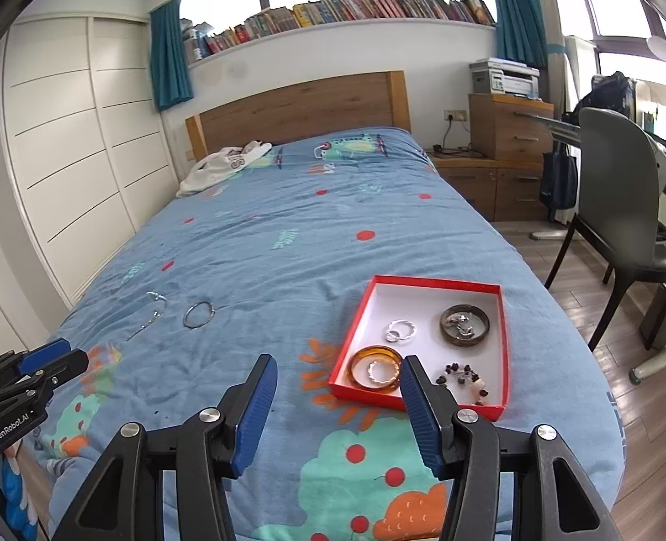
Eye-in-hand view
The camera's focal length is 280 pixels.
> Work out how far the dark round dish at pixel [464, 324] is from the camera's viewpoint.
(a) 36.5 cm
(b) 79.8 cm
a
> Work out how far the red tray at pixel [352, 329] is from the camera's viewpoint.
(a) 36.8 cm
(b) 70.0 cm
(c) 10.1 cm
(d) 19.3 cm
a
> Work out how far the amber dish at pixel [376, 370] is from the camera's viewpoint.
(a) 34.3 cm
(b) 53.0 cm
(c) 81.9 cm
a
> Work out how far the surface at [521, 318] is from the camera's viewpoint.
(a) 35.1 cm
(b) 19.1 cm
a
